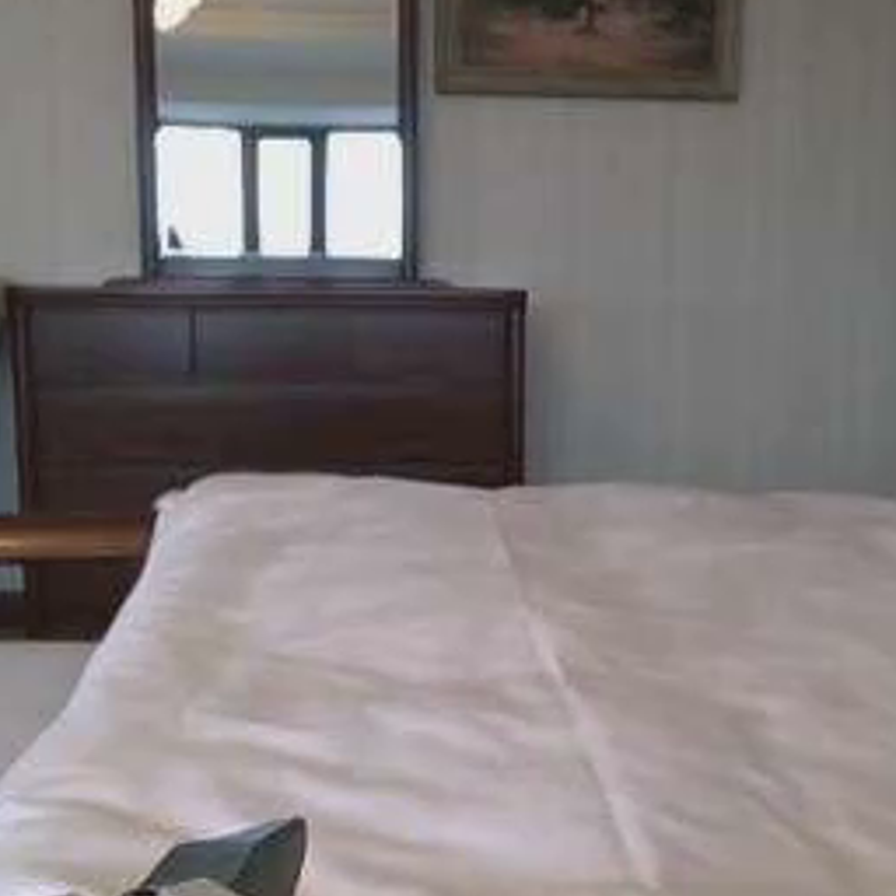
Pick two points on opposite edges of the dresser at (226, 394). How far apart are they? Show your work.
True span ≈ 112.2 cm
Edges: (15, 403), (518, 382)
Apparent span = sqrt((518 - 15)^2 + (403 - 382)^2) = 503 px
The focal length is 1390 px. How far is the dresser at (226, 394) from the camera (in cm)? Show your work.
Distance from the camera = focal length * true span / apparent span = 1390 * 112.2 / 503 = 310.1 cm
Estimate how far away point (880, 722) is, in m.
0.766
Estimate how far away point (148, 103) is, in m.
3.388
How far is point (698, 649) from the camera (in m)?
0.901
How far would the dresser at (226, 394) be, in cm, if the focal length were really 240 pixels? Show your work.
Distance from the camera = focal length * true span / apparent span = 240 * 112.2 / 503 = 53.5 cm
